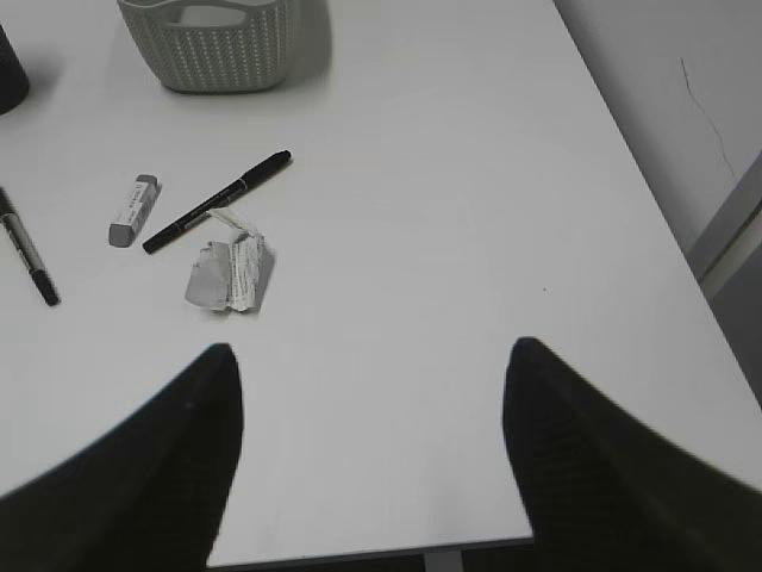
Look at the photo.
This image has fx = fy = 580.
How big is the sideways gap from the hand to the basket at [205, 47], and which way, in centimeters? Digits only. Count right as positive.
-13.3
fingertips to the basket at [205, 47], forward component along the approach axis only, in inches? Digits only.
16.4
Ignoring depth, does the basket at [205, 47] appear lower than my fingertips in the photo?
no
